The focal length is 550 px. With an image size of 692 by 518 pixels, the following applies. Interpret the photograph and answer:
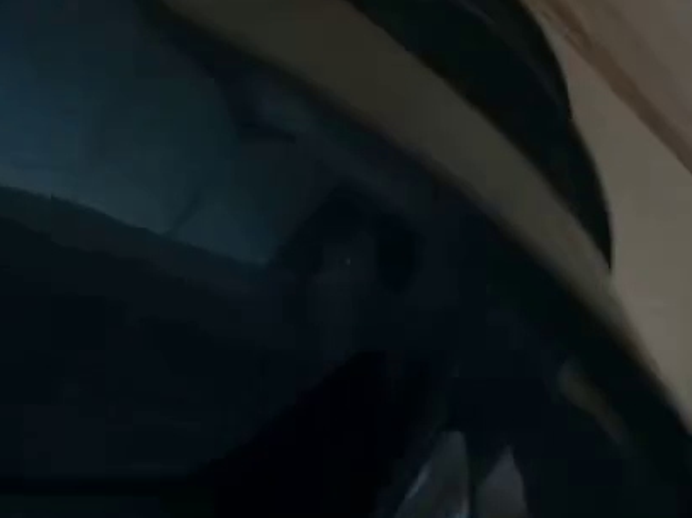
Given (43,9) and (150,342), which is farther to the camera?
(150,342)

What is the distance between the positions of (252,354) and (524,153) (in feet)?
0.293

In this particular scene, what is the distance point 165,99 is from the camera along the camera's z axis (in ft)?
0.432

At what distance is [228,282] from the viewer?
149 mm

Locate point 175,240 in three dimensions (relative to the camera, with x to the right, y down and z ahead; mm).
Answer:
(-43, -5, 146)

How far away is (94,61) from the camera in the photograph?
129 mm

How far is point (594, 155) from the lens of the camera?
5.35 inches

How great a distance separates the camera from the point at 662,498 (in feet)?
0.180

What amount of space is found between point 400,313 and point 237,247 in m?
0.045

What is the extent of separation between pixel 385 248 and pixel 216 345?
0.179 feet

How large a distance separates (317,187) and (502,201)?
0.047 meters

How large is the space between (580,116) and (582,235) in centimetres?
3.2

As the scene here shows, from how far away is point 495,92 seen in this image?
0.411 feet

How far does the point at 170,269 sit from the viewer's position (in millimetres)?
150

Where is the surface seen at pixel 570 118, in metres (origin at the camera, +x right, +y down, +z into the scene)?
(0.055, -0.034, 0.130)

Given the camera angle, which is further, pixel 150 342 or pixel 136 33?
pixel 150 342

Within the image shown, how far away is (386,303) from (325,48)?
0.203 ft

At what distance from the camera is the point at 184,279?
5.94 inches

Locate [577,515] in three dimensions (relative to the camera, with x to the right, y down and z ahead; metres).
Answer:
(0.033, 0.037, 0.074)

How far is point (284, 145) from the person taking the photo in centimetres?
13.5
